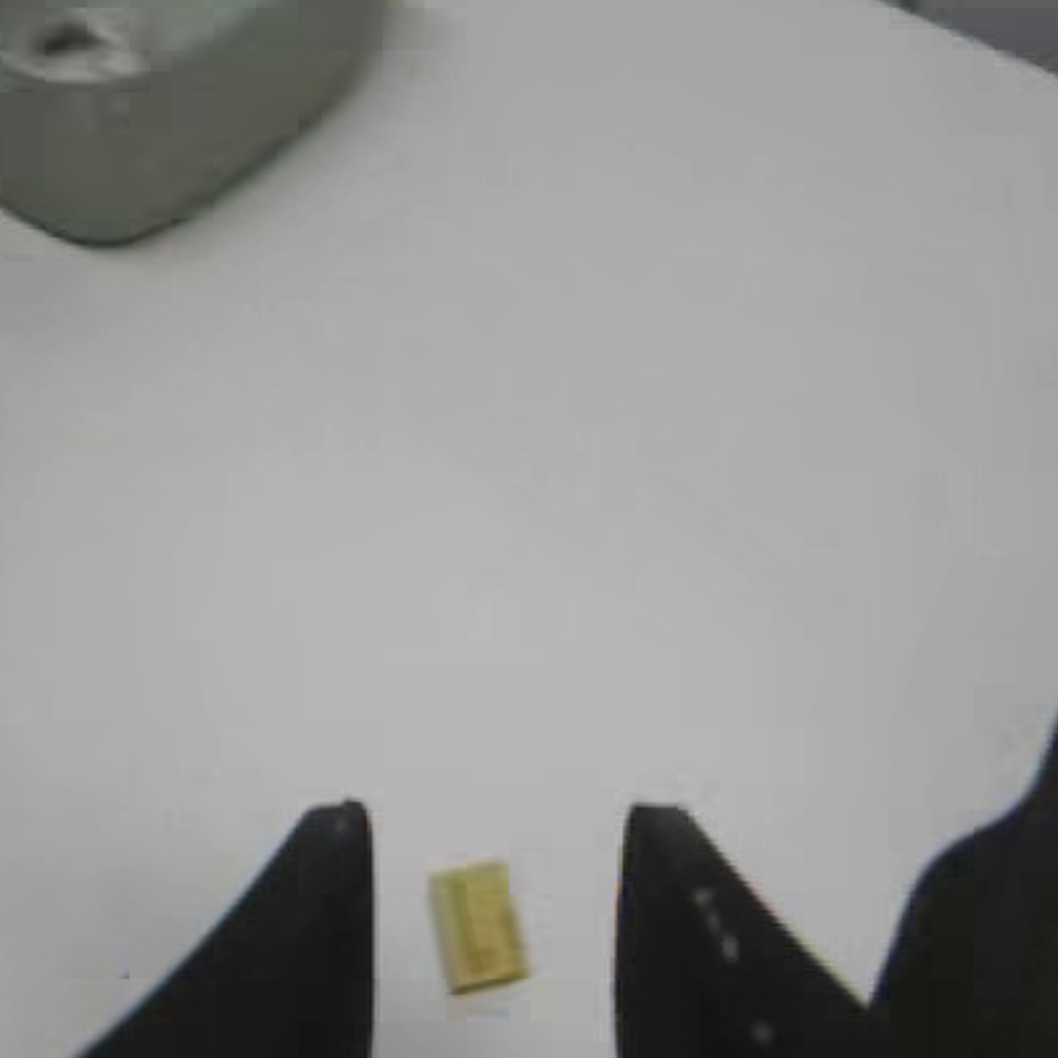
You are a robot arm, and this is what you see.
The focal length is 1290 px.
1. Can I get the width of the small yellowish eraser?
1in.
